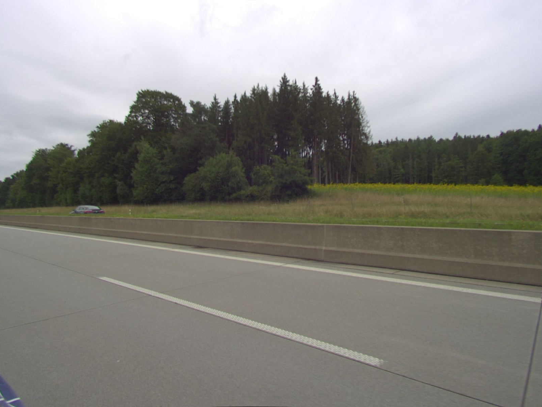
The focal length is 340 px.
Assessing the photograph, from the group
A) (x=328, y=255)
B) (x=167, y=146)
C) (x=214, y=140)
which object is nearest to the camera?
(x=328, y=255)

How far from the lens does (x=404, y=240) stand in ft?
26.1

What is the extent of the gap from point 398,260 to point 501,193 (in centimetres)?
4153

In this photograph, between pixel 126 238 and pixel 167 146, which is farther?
pixel 167 146

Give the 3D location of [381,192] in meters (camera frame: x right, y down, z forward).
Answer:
(16.36, -1.66, 51.36)

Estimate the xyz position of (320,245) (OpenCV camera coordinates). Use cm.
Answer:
(135, 111, 935)

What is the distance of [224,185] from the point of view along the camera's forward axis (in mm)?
61947

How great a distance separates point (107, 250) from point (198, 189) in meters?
52.5

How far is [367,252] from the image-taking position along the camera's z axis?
8.50 metres

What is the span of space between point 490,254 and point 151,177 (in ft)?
244

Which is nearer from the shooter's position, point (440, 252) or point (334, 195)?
point (440, 252)

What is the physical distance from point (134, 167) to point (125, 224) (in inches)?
2420

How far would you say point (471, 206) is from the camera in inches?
1309

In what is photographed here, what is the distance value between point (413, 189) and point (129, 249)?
42491 mm

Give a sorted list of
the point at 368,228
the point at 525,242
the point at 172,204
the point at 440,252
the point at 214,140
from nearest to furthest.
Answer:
the point at 525,242 < the point at 440,252 < the point at 368,228 < the point at 214,140 < the point at 172,204

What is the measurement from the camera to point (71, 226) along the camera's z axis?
20.9m

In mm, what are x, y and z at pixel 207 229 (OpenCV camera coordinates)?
(-2366, 939, 12440)

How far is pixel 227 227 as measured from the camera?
11762mm

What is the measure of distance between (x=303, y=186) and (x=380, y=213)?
21790 mm

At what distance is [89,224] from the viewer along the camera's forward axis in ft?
62.8

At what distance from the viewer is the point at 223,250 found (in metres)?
11.7

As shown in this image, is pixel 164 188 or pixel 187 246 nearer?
pixel 187 246

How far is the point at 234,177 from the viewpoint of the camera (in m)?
57.5
